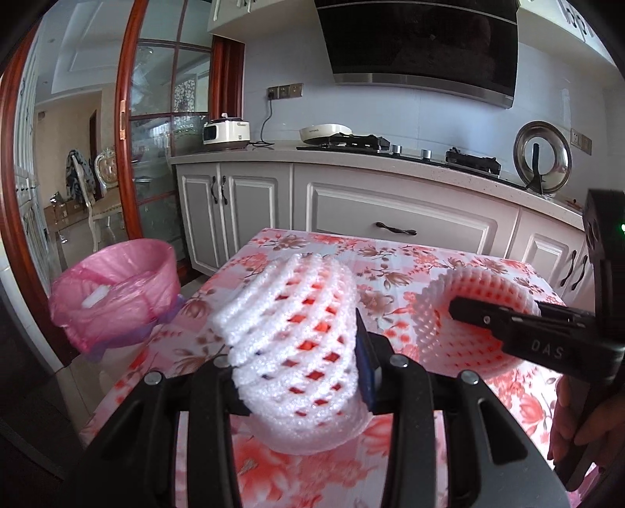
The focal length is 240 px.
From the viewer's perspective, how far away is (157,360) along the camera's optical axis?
0.790ft

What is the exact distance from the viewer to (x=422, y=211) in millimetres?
640

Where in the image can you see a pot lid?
[543, 156]

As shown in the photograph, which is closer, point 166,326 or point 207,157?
point 166,326

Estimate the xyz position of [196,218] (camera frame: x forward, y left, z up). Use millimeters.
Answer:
(1160, 611, 204)

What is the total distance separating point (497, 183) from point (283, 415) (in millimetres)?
682

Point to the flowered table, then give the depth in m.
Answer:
(391, 258), 0.506 m

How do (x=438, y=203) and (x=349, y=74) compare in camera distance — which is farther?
(x=349, y=74)

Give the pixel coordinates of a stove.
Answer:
(391,147)

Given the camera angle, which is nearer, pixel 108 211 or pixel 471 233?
pixel 471 233

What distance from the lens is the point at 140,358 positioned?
0.777ft

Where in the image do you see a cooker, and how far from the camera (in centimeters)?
(227, 135), 113.2 centimeters

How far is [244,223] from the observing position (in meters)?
1.001

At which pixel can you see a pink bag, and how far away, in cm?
(117, 289), 22.8 cm

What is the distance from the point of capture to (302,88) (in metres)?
1.157

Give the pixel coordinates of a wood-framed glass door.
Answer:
(156, 156)

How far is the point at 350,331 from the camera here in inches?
3.75

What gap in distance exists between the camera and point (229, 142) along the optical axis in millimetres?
1158

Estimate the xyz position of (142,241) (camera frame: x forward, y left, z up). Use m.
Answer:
(0.386, 0.333, 0.031)

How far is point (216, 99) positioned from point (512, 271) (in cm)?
179.6

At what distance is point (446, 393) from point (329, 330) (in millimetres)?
52

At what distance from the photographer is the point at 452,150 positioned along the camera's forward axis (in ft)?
2.228

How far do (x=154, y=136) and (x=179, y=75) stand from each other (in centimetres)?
43.8
